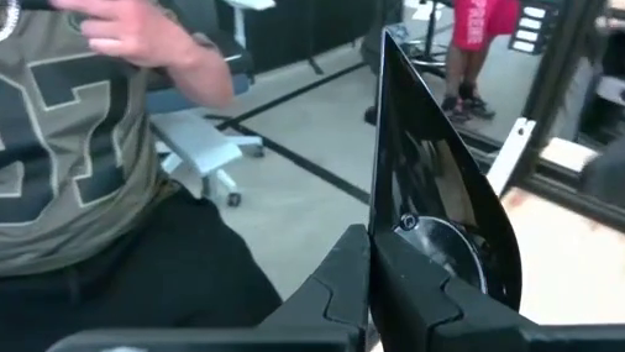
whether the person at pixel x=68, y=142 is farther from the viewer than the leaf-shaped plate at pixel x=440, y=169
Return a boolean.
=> true
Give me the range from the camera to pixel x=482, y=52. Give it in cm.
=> It's 250 centimetres away.
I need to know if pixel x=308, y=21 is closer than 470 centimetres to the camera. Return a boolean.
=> true
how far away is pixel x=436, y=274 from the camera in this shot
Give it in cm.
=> I'd estimate 8 centimetres.
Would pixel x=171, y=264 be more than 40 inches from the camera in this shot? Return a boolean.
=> false
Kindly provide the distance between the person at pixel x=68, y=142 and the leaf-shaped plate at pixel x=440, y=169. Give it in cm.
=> Close to 63 centimetres.
